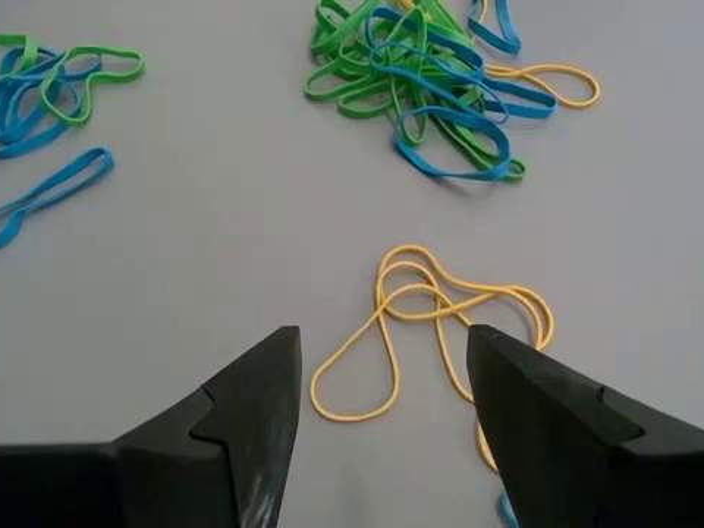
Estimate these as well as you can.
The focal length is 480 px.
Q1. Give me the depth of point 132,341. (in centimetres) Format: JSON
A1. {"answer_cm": 21.6}

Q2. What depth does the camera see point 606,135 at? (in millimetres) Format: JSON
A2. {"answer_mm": 271}

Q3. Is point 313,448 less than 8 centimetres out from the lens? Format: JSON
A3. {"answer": false}

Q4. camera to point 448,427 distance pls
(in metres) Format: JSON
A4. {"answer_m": 0.202}

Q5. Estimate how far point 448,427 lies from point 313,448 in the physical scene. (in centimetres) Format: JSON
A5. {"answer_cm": 5.8}

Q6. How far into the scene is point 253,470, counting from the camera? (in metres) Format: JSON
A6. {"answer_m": 0.067}

